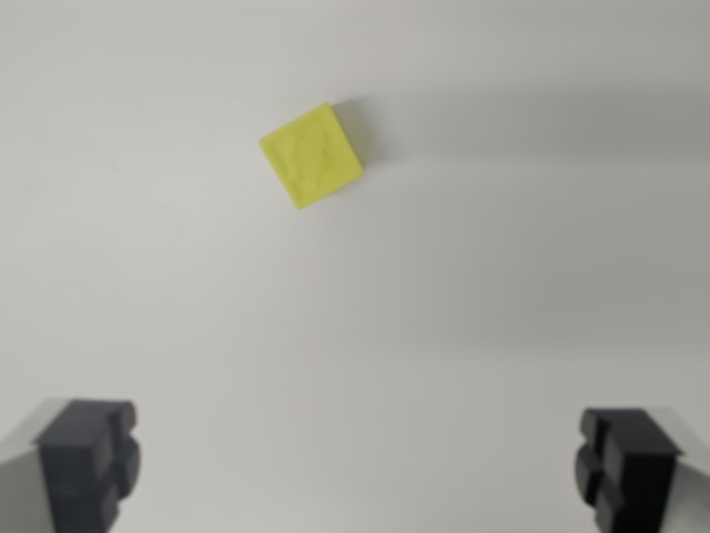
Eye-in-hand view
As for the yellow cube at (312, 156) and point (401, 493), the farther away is point (401, 493).
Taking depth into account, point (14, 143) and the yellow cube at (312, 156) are 25 cm apart.
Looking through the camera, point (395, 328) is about 46 cm away.
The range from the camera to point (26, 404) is 49 cm.
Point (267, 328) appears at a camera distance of 47 cm.
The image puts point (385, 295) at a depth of 46 cm.
